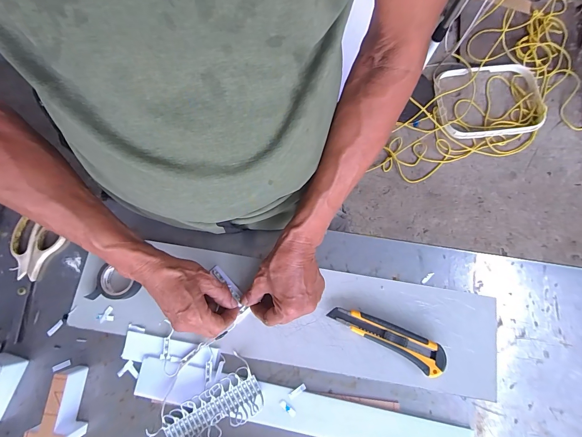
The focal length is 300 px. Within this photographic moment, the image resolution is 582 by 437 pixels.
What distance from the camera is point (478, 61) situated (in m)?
1.352

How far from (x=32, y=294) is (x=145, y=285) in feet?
0.761

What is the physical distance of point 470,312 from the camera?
43.7 cm

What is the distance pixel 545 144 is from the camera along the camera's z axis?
4.429 ft

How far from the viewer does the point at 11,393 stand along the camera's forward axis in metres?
0.415

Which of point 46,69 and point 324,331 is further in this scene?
point 324,331

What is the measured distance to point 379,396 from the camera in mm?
415

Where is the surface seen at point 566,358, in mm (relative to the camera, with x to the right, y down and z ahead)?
(384, 195, 422)

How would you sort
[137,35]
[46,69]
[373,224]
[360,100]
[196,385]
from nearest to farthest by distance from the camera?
[137,35] → [46,69] → [360,100] → [196,385] → [373,224]

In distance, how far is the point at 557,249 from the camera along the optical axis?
1203 millimetres

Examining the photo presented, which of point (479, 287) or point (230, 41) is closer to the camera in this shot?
point (230, 41)

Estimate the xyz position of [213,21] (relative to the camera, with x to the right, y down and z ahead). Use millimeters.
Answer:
(-47, -119, 181)

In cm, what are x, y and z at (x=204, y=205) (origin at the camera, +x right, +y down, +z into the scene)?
(-8.6, -1.3, 30.1)

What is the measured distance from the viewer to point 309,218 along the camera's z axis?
14.05 inches

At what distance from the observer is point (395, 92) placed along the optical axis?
0.309 m

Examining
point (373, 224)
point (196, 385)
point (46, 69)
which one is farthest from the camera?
point (373, 224)

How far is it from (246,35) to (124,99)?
0.104m

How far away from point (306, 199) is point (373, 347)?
23.2 cm

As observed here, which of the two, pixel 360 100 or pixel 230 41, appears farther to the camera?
pixel 360 100

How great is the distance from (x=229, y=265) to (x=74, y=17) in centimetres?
33.7

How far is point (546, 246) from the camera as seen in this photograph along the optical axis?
120.5cm

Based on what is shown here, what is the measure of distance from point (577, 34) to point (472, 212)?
37.64 inches

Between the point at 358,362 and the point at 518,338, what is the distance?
0.760 ft
